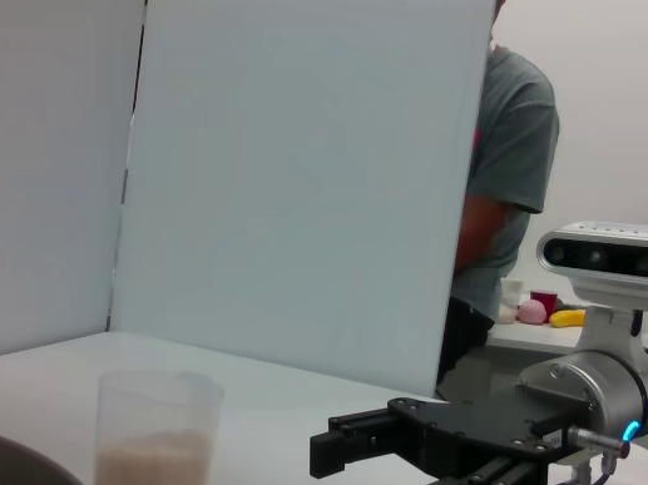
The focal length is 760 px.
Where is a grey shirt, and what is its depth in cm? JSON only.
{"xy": [518, 119], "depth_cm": 95.7}
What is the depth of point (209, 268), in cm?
86.8
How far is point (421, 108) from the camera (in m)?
0.772
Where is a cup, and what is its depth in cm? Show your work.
Location: (156, 416)
Opposite edges: (97, 453), (210, 460)
Span in pixels = sqrt((210 - 97)^2 + (460 - 453)^2) = 113 px
Actual span: about 5.7 cm
Depth = focal length * actual span / span in pixels = 760 * 5.7 / 113 = 38.3 cm
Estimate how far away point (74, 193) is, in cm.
82.7
